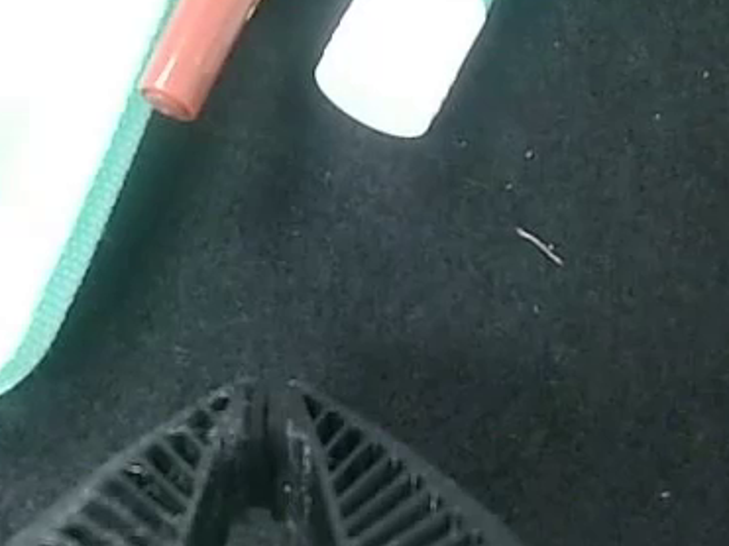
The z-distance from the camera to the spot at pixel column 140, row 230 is 15.3 cm.
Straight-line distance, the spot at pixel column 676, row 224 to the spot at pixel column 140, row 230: 9.2 cm.
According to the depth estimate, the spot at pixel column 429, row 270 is 15.4 cm from the camera.
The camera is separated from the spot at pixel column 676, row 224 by 15.6 cm.
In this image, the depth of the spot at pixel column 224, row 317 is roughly 15.1 cm.
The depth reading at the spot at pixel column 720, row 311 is 15.4 cm.
